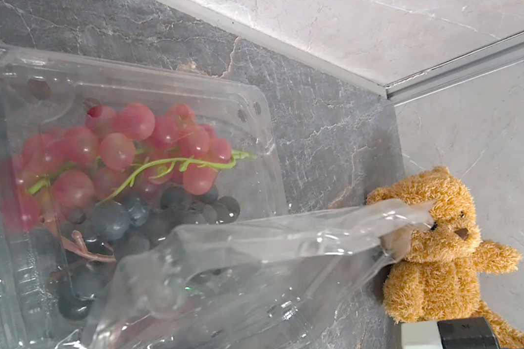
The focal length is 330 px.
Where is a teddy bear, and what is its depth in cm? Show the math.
Position in the image: (432, 284)
Edge pixels: (383, 291), (521, 254)
Span in the image = √((521 − 383)² + (291 − 254)²) = 143 px
Actual span ≈ 20.2 cm
Distance from the camera = focal length × actual span / span in the image = 330 × 20.2 / 143 = 46.6 cm
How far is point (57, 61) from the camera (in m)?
0.20
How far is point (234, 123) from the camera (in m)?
0.30
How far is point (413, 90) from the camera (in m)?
0.60
